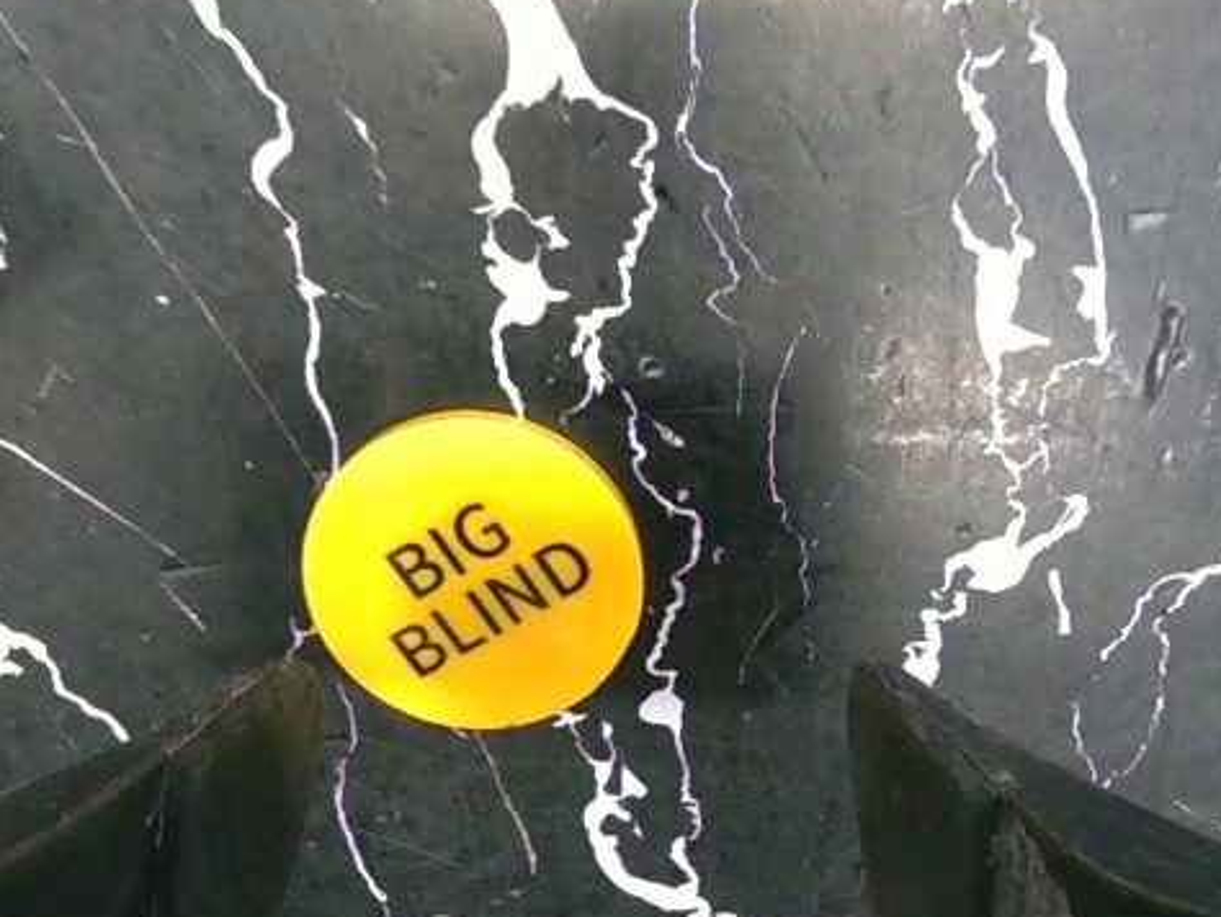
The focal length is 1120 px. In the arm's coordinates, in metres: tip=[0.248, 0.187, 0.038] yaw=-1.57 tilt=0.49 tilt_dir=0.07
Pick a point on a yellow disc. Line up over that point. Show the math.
Yellow disc: at (472, 567)
Where the gripper would land: (586, 625)
Offset right in the image ≈ -0.016 m
Offset up in the image ≈ 0.010 m
Image right, in the arm's axes = (cos(yaw), sin(yaw)) = (cos(-1.57), sin(-1.57)) = (0.001, -1.000)
Image up, in the arm's axes = (-sin(yaw), cos(yaw)) = (1.000, 0.001)
Move = offset right × image right + offset up × image up = -0.016 × (0.001, -1.000) + 0.010 × (1.000, 0.001) = (0.010, 0.016) m
Target = tip + move = (0.248, 0.187) + (0.010, 0.016) = (0.258, 0.203) m
Distance to move = √(0.010² + 0.016²) = 0.019 m
Lined up to begin with (within 0.02 m)? 0.019 < 0.02, so yes
